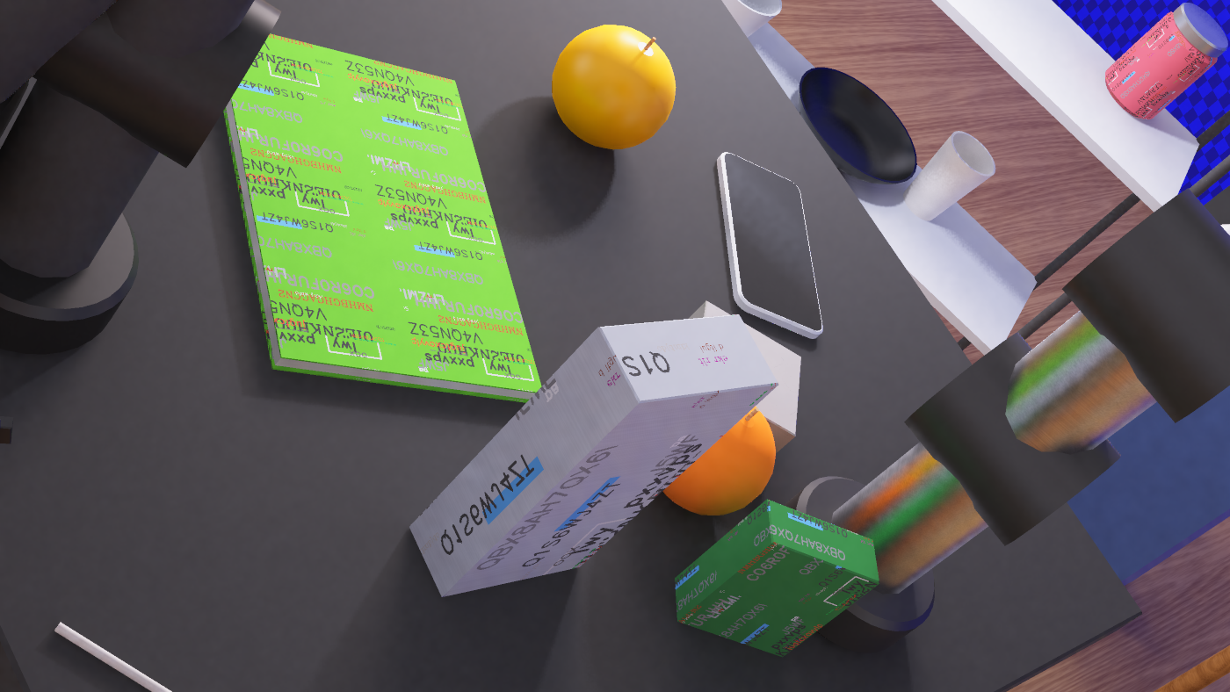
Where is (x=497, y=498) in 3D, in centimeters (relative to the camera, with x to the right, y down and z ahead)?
(-5.6, 7.3, 85.3)

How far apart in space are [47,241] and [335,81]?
0.966 feet

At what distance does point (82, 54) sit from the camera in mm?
719

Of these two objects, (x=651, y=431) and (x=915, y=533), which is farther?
(x=915, y=533)

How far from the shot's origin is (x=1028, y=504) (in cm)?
93.6

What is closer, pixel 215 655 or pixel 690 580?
pixel 215 655

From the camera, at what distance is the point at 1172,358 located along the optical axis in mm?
856

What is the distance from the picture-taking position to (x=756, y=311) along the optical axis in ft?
3.861

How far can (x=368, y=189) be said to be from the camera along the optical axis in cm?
102.2

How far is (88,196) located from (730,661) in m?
0.426

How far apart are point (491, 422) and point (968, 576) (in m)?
0.354

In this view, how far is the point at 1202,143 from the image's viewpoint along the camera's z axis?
6.544ft

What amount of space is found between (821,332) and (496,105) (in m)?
0.265

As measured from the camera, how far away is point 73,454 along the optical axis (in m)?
0.817

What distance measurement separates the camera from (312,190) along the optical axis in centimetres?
99.4

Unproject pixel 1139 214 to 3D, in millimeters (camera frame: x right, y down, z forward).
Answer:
(1090, -273, 3720)

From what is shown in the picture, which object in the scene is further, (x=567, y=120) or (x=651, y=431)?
(x=567, y=120)
